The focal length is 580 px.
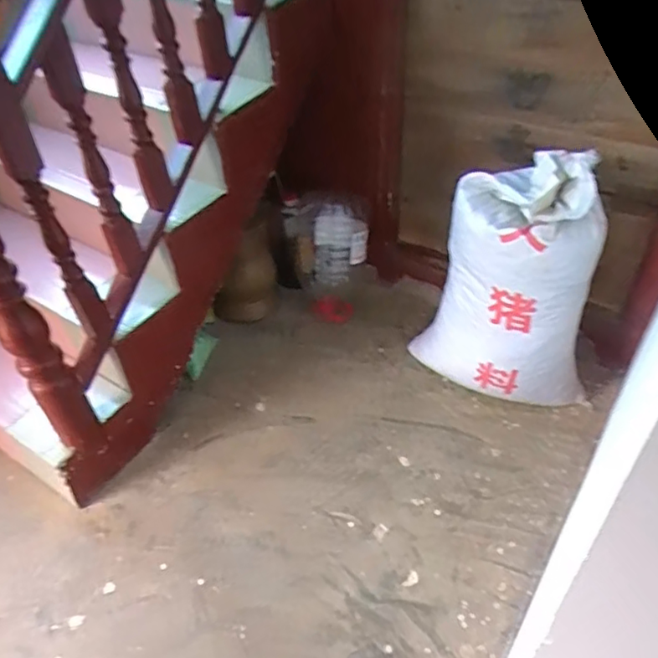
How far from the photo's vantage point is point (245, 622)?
124.3 cm

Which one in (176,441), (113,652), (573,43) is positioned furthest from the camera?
(176,441)

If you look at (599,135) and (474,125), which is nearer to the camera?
(599,135)

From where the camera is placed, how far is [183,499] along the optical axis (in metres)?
1.453

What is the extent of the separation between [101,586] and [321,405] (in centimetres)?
70.0

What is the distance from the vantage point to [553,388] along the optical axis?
1.559 meters

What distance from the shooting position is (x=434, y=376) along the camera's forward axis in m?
1.707

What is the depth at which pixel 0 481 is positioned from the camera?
1.430 metres

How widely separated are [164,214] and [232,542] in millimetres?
783

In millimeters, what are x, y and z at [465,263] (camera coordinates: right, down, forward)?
(328, -158, 1406)

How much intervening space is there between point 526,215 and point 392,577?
2.785 ft

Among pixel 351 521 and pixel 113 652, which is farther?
pixel 351 521

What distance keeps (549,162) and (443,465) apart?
0.766 metres

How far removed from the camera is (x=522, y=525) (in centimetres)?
135.8

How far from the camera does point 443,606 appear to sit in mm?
1256

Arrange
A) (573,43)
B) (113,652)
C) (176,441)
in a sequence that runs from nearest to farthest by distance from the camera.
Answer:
(113,652), (573,43), (176,441)

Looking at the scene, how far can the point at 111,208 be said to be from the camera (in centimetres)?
124.9

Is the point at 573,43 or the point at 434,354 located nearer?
the point at 573,43

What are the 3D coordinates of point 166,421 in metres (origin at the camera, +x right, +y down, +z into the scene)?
(-0.443, 0.251, 1.588)

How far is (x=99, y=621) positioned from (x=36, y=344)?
1.984 ft

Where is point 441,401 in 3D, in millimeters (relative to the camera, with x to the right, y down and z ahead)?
(320, 206, 1659)

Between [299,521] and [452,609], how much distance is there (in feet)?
1.295

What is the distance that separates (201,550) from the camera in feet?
4.437
